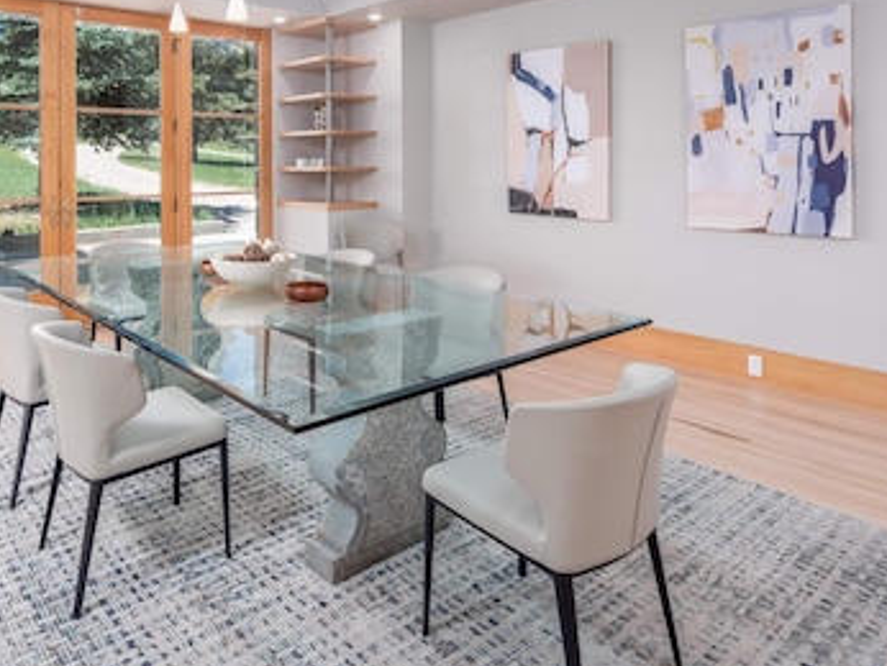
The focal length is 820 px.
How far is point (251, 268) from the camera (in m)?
3.324
